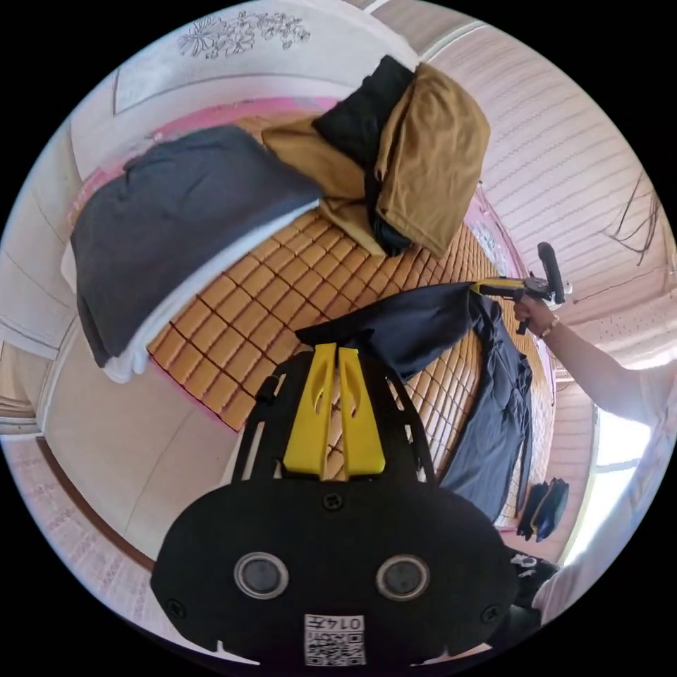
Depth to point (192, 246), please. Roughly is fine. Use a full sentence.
Point (192, 246) has a depth from the camera of 0.15 m.
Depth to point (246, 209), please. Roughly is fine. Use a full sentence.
Point (246, 209) has a depth from the camera of 0.17 m.
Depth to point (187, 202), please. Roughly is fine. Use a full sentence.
Point (187, 202) has a depth from the camera of 0.14 m.
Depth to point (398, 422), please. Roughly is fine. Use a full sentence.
Point (398, 422) has a depth from the camera of 0.08 m.
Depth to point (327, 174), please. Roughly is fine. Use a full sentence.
Point (327, 174) has a depth from the camera of 0.20 m.
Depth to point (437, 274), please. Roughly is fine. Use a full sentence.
Point (437, 274) has a depth from the camera of 0.37 m.
